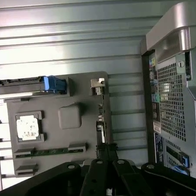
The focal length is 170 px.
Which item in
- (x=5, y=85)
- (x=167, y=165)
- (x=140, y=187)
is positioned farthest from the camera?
(x=167, y=165)

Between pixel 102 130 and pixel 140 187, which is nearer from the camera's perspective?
pixel 140 187

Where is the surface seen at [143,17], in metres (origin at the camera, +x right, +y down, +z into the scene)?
(0.099, -0.174, 0.368)

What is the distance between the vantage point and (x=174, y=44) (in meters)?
0.24

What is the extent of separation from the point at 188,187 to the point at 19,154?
33.3cm

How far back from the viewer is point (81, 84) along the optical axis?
0.37 meters

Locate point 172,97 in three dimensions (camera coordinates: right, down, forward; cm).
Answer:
(11.6, -0.1, 26.7)

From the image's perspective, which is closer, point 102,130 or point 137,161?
point 102,130

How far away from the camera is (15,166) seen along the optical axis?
0.37 meters

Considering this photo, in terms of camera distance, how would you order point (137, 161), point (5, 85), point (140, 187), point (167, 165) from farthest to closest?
point (137, 161) → point (167, 165) → point (5, 85) → point (140, 187)

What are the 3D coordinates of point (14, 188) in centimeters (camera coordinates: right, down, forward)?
(-4.0, 4.3, 8.0)

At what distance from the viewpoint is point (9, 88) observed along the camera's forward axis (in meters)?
0.21

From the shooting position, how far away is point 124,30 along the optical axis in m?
0.37

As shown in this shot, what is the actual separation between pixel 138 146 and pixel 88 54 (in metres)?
0.23

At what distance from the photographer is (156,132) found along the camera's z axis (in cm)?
34.6

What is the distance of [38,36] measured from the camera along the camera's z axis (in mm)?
368

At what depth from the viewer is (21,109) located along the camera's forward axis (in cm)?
36.3

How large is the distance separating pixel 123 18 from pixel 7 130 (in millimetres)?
351

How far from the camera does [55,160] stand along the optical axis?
1.206 ft

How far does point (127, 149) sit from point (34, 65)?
0.888 feet

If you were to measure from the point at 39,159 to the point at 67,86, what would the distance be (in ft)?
0.57

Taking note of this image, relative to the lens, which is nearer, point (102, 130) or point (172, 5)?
point (102, 130)

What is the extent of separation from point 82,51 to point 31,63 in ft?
0.38
